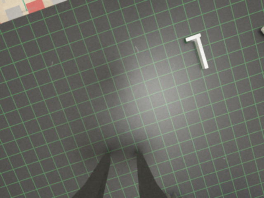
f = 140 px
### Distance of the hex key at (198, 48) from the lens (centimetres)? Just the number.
13.9

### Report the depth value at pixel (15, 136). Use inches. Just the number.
5.9

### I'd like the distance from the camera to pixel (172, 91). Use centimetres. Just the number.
14.8

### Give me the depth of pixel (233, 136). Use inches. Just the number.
6.0

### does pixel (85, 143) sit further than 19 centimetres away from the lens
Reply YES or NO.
NO

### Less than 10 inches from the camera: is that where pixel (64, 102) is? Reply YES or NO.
YES

